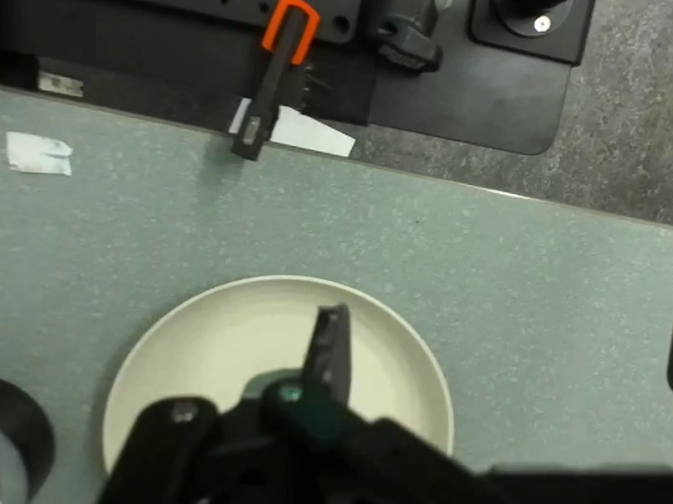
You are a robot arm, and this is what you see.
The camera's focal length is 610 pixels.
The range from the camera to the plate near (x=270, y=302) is 45.3 centimeters.
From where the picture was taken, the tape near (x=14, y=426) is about 43.9 centimeters away.
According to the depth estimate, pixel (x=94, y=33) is 40.3 centimeters from the camera.
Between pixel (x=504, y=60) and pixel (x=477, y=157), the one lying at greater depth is pixel (x=477, y=157).
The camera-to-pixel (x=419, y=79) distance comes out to 39.8 centimeters.
